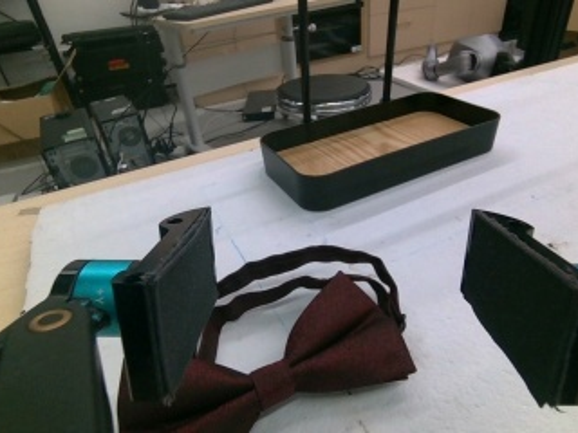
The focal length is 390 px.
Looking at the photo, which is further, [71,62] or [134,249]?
[71,62]

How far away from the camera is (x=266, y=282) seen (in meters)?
0.232

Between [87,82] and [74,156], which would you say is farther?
[87,82]

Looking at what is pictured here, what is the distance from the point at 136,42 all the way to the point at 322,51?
1.214m

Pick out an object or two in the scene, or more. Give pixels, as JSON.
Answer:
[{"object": "bow tie", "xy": [316, 347]}]

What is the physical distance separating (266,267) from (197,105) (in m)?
2.460

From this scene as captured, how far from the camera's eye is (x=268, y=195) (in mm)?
319

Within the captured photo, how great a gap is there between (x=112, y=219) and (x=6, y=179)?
201.8 cm

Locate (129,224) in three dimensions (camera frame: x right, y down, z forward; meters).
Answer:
(-0.122, 0.006, 0.303)

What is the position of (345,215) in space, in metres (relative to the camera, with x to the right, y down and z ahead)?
(0.042, -0.001, 0.285)

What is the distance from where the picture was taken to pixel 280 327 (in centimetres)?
20.7

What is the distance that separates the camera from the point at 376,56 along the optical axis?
2956mm

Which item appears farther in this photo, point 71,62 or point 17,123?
point 71,62

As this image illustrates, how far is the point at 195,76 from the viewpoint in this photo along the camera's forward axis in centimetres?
177.9

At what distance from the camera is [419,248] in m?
0.248

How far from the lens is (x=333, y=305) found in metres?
0.184

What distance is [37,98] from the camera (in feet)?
6.553

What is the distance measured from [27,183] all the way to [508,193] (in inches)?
82.25
